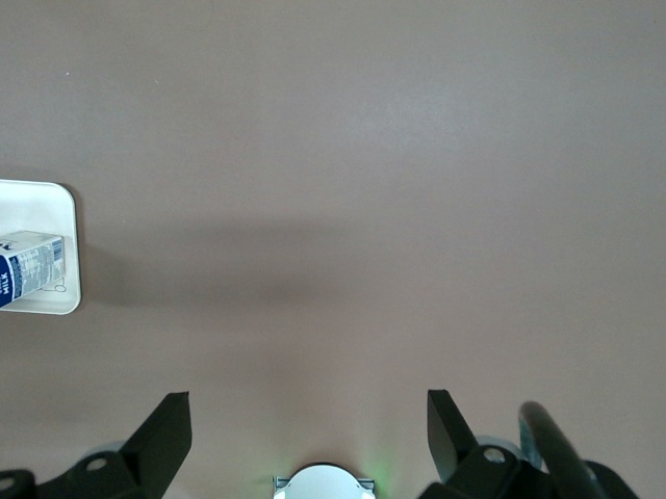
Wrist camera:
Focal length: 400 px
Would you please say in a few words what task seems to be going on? Possibly picking or placing a package
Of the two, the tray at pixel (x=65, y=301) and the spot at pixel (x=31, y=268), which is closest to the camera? Closer: the spot at pixel (x=31, y=268)
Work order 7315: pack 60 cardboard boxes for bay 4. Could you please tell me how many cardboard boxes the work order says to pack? 60 cardboard boxes
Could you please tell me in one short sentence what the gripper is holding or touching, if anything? The gripper isn't holding or touching anything.
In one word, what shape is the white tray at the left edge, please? Rectangular
